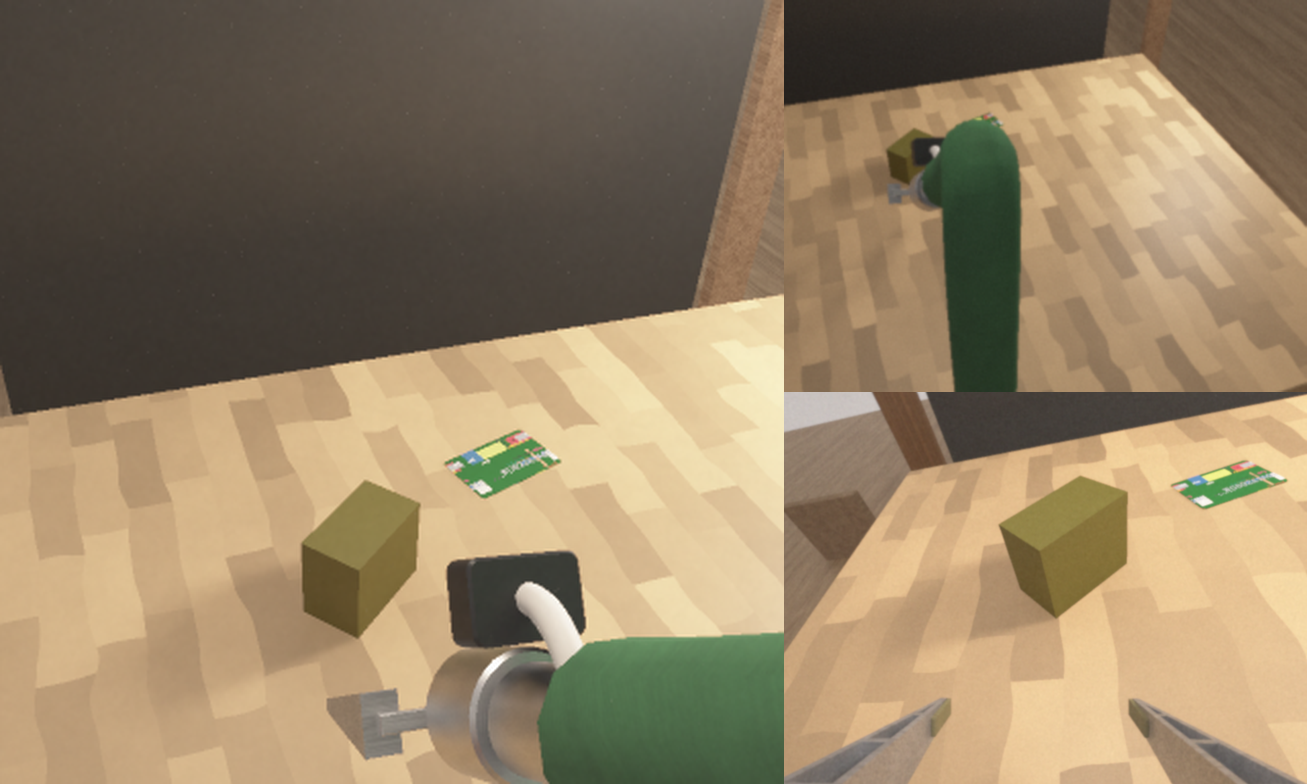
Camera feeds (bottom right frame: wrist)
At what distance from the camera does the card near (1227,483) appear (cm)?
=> 30.3 centimetres
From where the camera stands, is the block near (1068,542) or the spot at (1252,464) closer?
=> the block near (1068,542)
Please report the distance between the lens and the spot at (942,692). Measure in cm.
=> 20.1 centimetres
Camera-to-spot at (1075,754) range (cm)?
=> 16.2 centimetres
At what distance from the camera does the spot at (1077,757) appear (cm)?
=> 16.1 centimetres
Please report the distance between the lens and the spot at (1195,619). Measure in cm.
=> 20.6 centimetres
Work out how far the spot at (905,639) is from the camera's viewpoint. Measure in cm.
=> 23.8 centimetres
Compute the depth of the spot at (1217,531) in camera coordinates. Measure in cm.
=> 26.1 centimetres
